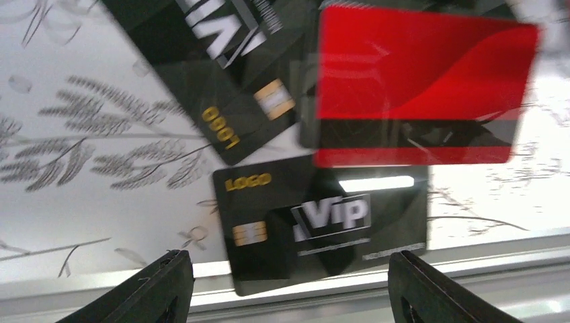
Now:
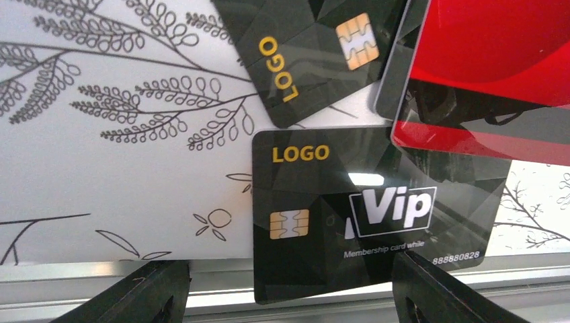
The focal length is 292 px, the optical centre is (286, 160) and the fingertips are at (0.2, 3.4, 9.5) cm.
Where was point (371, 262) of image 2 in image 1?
[325, 258]
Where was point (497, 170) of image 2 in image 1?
[418, 174]
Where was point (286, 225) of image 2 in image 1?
[247, 235]
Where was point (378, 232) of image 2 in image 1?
[323, 234]
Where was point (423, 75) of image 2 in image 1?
[329, 114]
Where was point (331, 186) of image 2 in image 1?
[276, 202]
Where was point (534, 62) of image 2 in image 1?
[422, 90]
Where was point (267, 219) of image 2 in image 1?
[231, 231]
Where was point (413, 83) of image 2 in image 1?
[323, 121]
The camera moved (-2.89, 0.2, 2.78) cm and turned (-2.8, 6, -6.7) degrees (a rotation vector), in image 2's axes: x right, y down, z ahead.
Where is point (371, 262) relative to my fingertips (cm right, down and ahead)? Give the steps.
In image 1: (325, 258)
Lens distortion: small
Without the rotation = (325, 258) rotated by (2.8, -6, 6.7) degrees = (283, 244)
Disparity in x = 283 − 371 = -88 px
Pixels from centre = 283 − 286 = -3 px
Depth = (focal length × move right − pixels from centre × move ahead) / disparity = (292 × (-2.89) − (-3) × 2.78) / (-88) = (-843.88 − (-8.34)) / (-88) = -835.54 / (-88) = 9.5 cm
Right of the camera = (x − centre x) × depth / focal length = (371 − 286) × 9.5 / 292 = 2.8 cm
Down from the camera = (y − centre y) × depth / focal length = (262 − 160) × 9.5 / 292 = 3.3 cm
From the fingertips = (right, down, depth) − fingertips = (2.8, 3.3, 9.5) − (0.2, 3.4, 9.5) = (2.6, -0.1, 0.0) cm
Between the fingers? maybe
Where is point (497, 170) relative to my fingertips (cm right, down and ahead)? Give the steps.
In image 1: (418, 174)
Lens distortion: small
Without the rotation = (418, 174) rotated by (2.8, -6, 6.7) degrees = (381, 172)
Disparity in x = 381 − 497 = -116 px
Pixels from centre = 381 − 286 = 95 px
Depth = (focal length × move right − pixels from centre × move ahead) / disparity = (292 × (-2.89) − 95 × 2.78) / (-116) = (-843.88 − 264.1) / (-116) = -1107.98 / (-116) = 9.6 cm
Right of the camera = (x − centre x) × depth / focal length = (497 − 286) × 9.6 / 292 = 6.9 cm
Down from the camera = (y − centre y) × depth / focal length = (170 − 160) × 9.6 / 292 = 0.3 cm
From the fingertips = (right, down, depth) − fingertips = (6.9, 0.3, 9.6) − (0.2, 3.4, 9.5) = (6.7, -3.1, 0.1) cm
Between the fingers? no
